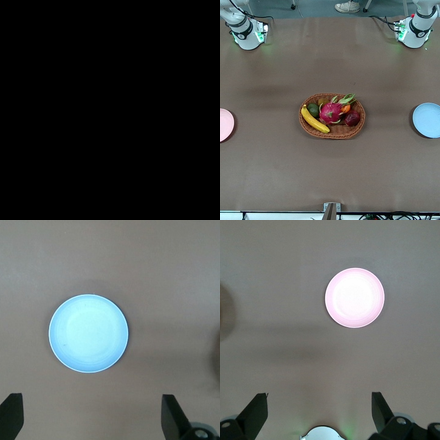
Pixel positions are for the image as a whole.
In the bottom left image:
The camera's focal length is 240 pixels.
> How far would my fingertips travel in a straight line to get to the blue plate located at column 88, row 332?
Roughly 44.4cm
